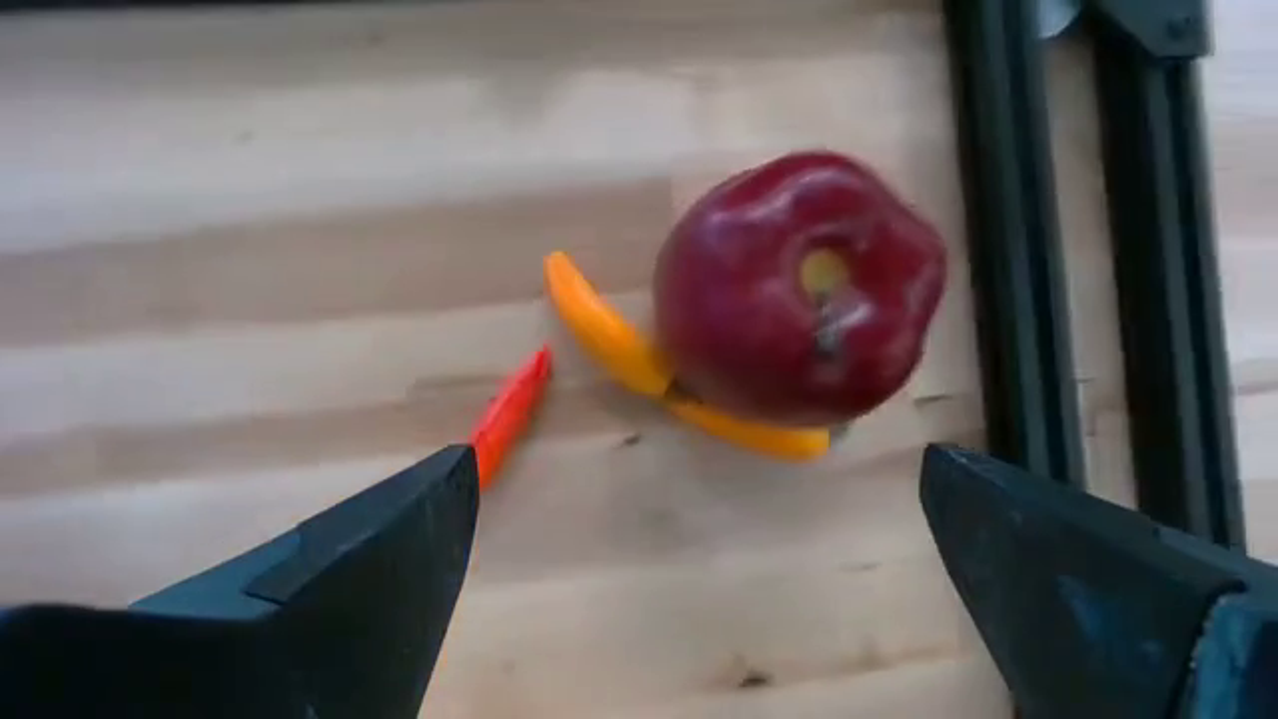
> Suppose the gripper picks items starting from the bottom of the frame and working up. Which of the dark red apple or the small red pepper at 508,416 does it pick first?
The small red pepper.
> To slide the dark red apple horizontally in the image until it touches the small red pepper at 508,416, which way does the dark red apple move, left or right?
Left.
> If the true camera distance of the dark red apple were mistakenly recorded as the distance of the small red pepper at 508,416, would the recorded value for the small red pepper at 508,416 be too low or too high?
Too low.
> Swiping on a touchscreen showing this image from the dark red apple straight over to the small red pepper at 508,416, would the swipe go right or left?
Left.
> With pixel rows counted downward from the top edge, which has the smaller row number, the small red pepper at 508,416 or the dark red apple?
The dark red apple.
